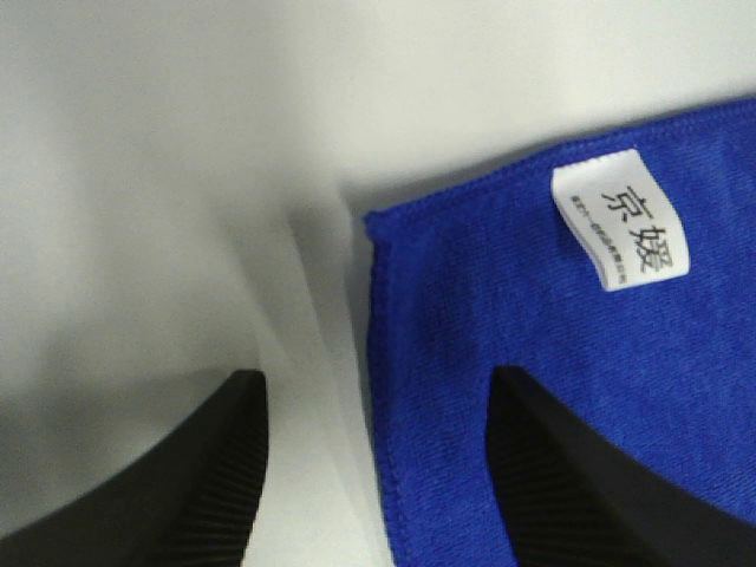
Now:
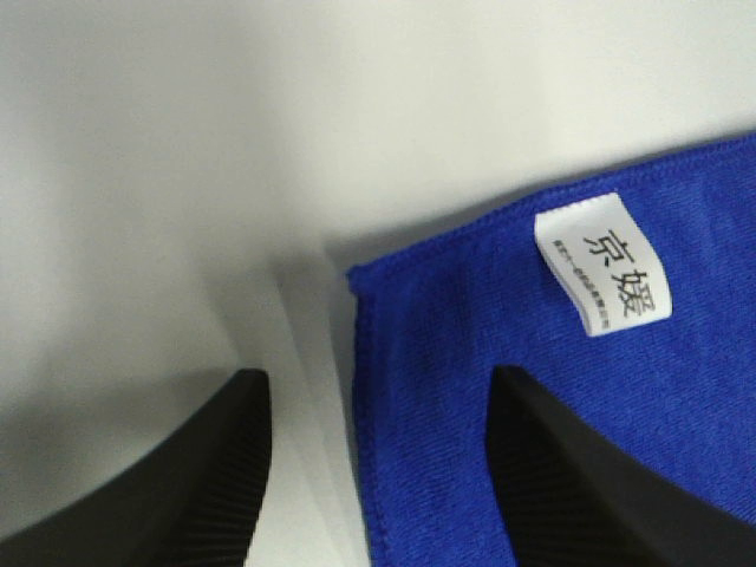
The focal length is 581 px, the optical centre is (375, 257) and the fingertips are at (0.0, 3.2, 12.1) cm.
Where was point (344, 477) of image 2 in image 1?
[357, 425]
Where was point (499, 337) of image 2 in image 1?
[514, 292]
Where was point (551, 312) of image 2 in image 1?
[566, 269]
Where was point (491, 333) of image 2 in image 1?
[506, 289]
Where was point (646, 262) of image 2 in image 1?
[665, 219]
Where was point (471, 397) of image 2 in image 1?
[484, 352]
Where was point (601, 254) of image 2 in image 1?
[619, 210]
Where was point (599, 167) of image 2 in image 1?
[619, 122]
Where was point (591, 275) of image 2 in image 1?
[608, 231]
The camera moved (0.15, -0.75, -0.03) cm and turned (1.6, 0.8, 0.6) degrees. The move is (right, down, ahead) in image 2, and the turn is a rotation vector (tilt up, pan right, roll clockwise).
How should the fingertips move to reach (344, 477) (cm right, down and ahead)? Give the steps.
In image 1: (357, 425)
Lens distortion: small
Without the rotation = (357, 425) rotated by (-1.6, -0.8, -0.6) degrees = (351, 443)
Disparity in y = 443 − 477 = -34 px
Pixels from centre = 443 − 257 = 186 px
Depth = (focal length × move down − pixels from centre × move ahead) ÷ disparity = (581 × (-0.75) − 186 × (-0.03)) ÷ (-34) = (-435.75 − (-5.58)) ÷ (-34) = -430.17 ÷ (-34) = 12.7 cm
Right of the camera = (x − centre x) × depth ÷ focal length = (344 − 375) × 12.7 ÷ 581 = -0.7 cm
Down from the camera = (y − centre y) × depth ÷ focal length = (477 − 257) × 12.7 ÷ 581 = 4.8 cm
Offset = (right, down, depth) − fingertips = (-0.7, 4.8, 12.7) − (0.0, 3.2, 12.1) = (-0.7, 1.6, 0.6) cm
Between the fingers? maybe
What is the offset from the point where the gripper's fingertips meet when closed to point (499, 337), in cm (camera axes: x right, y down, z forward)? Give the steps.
In image 1: (514, 292)
Lens distortion: small
Without the rotation = (514, 292) rotated by (-1.6, -0.8, -0.6) degrees = (506, 307)
Disparity in y = 307 − 337 = -30 px
Pixels from centre = 307 − 257 = 50 px
Depth = (focal length × move down − pixels from centre × move ahead) ÷ disparity = (581 × (-0.75) − 50 × (-0.03)) ÷ (-30) = (-435.75 − (-1.5)) ÷ (-30) = -434.25 ÷ (-30) = 14.5 cm
Right of the camera = (x − centre x) × depth ÷ focal length = (499 − 375) × 14.5 ÷ 581 = 3.1 cm
Down from the camera = (y − centre y) × depth ÷ focal length = (337 − 257) × 14.5 ÷ 581 = 2.0 cm
Offset = (right, down, depth) − fingertips = (3.1, 2.0, 14.5) − (0.0, 3.2, 12.1) = (3.1, -1.2, 2.4) cm
Between the fingers? no
